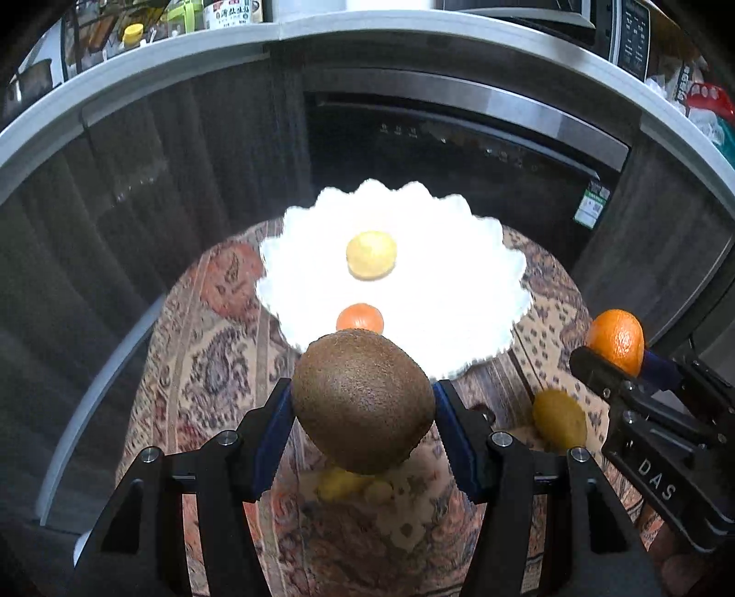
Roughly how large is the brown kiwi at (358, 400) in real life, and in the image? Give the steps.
Physical size ≈ 4.9 cm
Edges: (315, 446), (405, 352)
Size in the image = sqrt((405 - 315)^2 + (446 - 352)^2) = 130 px
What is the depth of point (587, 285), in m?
0.447
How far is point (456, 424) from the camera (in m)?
0.084
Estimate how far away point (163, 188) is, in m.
0.320
